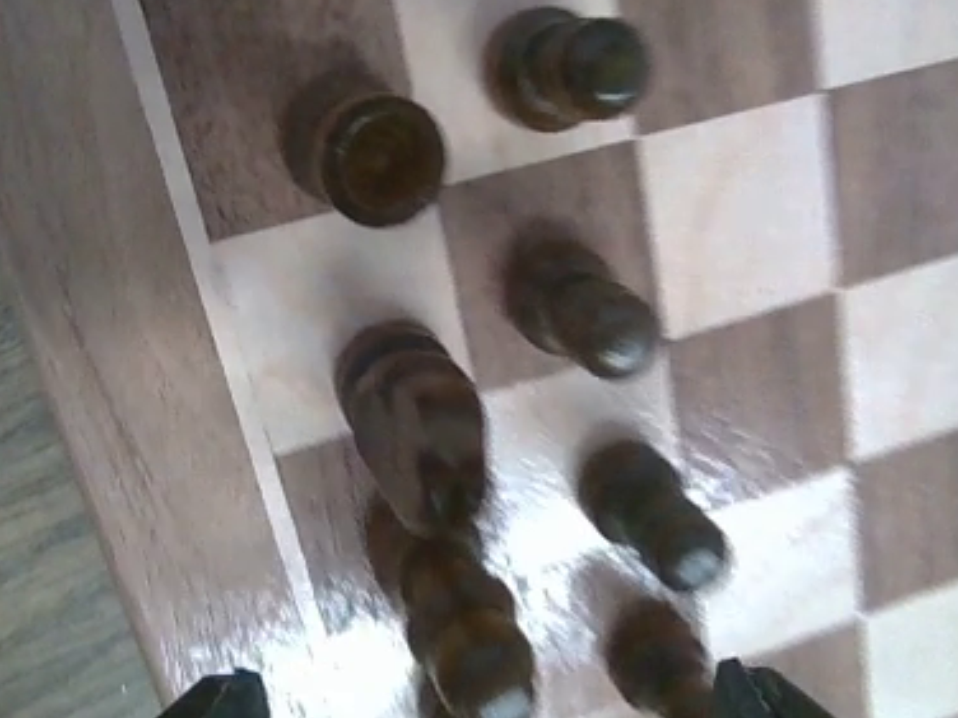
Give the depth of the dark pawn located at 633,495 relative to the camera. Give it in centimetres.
14.4 cm
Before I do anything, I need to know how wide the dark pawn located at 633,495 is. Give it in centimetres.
1.1 cm
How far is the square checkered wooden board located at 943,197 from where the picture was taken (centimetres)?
15.6 cm
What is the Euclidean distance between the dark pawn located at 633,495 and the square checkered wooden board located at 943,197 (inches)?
2.7 in
